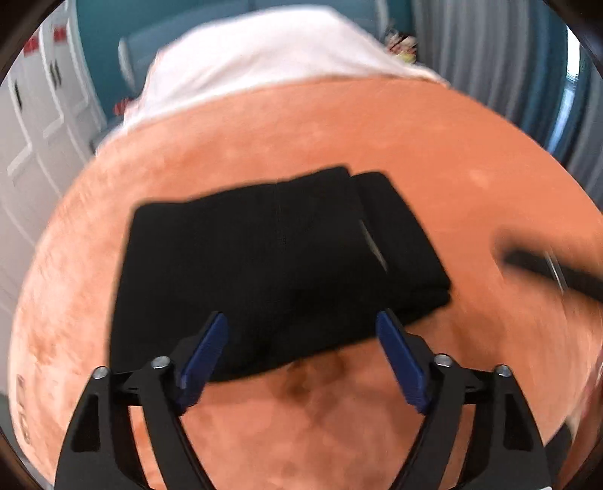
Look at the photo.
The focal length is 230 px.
How far is the orange blanket located at <414, 143> from where the picture was taken (meters)? Round it. -> 0.38
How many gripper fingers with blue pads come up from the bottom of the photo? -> There are two gripper fingers with blue pads.
Note to self: check how much farther pixel <476, 103> is from the camera than pixel <470, 391>. (Unit: meters) Round it. -> 0.61
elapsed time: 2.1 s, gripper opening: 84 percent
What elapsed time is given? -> 2.1 s
Does pixel <446, 100> lie farther from the camera than pixel <430, 172>? -> yes
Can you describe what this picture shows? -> A folded black piece of fabric lies on an orange-covered bed in front of a gripper's two fingers, with white bedding, grey-blue curtains and white cabinet doors in the background.
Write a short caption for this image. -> A folded black cloth on an orange bed, seen from just behind a gripper.
In terms of distance from the camera, does pixel <394, 62> exceed pixel <273, 352>? -> yes
